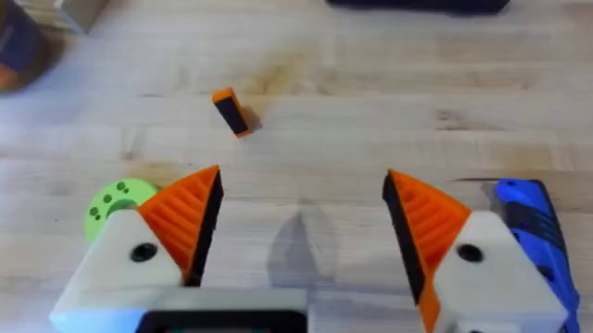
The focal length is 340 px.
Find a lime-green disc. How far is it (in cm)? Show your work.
Pixel: (116, 198)
Endpoints: (85, 224), (144, 179)
Apparent size = sqrt((144 - 85)**2 + (224 - 179)**2) = 74 px
Real size ~ 7.8 cm
Depth = focal length * real size / apparent size = 340 * 7.8 / 74 = 35.8 cm
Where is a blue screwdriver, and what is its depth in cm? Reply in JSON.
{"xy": [528, 217], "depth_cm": 31.8}
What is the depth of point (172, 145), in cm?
41.0
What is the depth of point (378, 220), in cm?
36.1
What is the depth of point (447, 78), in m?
0.411
